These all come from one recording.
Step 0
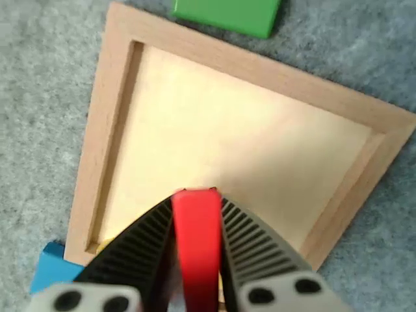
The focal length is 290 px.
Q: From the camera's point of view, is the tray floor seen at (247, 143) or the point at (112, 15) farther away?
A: the tray floor seen at (247, 143)
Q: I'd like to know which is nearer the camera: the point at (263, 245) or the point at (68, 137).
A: The point at (263, 245).
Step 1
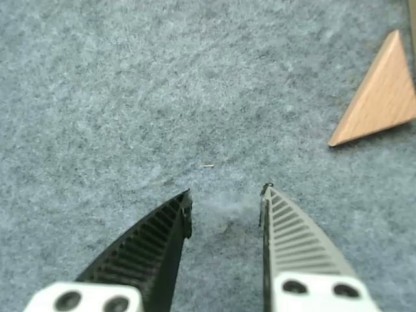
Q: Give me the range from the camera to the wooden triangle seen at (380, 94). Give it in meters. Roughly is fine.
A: Its depth is about 0.11 m.
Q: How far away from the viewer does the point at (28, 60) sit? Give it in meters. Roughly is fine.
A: Looks like 0.14 m.
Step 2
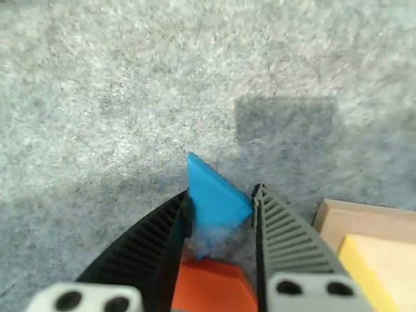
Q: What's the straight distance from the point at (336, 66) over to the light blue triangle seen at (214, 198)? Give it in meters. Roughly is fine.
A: Close to 0.06 m.
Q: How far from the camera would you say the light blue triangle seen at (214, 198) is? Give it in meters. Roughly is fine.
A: Somewhere near 0.11 m.
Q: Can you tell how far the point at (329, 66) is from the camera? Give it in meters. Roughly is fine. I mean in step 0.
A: Estimated at 0.11 m.
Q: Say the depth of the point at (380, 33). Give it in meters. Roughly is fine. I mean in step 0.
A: 0.11 m, roughly.
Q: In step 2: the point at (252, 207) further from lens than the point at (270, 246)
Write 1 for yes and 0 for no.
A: 1
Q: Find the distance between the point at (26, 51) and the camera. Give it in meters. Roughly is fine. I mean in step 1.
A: I'd estimate 0.14 m.
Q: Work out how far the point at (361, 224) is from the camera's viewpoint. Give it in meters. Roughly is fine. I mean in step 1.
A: Roughly 0.13 m.
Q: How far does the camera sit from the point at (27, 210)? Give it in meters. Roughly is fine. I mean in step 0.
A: About 0.14 m.
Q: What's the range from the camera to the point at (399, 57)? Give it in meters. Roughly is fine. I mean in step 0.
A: Around 0.11 m.
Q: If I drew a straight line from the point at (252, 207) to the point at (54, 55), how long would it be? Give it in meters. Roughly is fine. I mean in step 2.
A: About 0.09 m apart.
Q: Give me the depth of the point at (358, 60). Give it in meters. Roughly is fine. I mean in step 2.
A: 0.10 m.
